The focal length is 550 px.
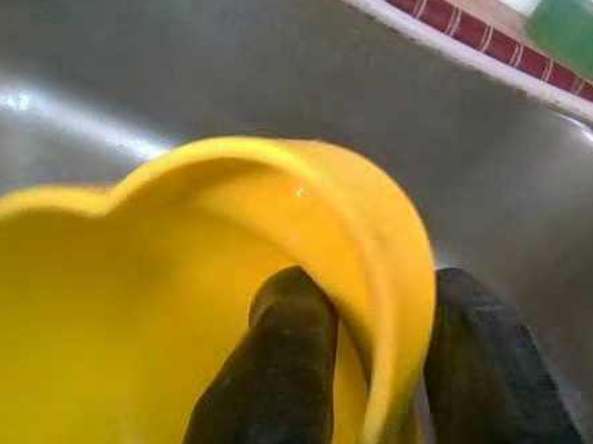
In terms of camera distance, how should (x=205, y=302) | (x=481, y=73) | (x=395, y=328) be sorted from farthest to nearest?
1. (x=481, y=73)
2. (x=205, y=302)
3. (x=395, y=328)

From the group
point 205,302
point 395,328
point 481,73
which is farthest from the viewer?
point 481,73

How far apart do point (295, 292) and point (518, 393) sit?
1.35 inches

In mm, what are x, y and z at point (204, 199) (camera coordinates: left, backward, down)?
(15, -90, -4)

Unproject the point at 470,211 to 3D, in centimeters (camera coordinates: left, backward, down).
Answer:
(-10.0, -30.9, -0.6)

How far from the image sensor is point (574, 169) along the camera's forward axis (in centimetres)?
27.4

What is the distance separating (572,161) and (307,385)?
0.258m

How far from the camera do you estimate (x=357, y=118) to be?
28.8 cm

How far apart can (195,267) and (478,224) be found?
230 millimetres

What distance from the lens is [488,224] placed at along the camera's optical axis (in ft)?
1.009

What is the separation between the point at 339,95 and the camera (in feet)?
0.925

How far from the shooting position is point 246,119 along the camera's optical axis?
0.301m

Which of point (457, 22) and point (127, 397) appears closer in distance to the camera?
point (127, 397)

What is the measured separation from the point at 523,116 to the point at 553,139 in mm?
20

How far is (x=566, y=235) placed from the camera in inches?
11.13

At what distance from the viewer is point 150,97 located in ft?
0.992

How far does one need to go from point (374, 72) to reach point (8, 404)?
214 mm

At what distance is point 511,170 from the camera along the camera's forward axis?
0.943ft

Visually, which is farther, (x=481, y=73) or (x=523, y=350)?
(x=481, y=73)

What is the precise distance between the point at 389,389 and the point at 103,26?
0.267 m

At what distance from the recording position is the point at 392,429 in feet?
0.224

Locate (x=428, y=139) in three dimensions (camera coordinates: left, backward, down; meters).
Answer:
(-0.070, -0.289, -0.044)

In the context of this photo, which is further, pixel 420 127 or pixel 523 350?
pixel 420 127
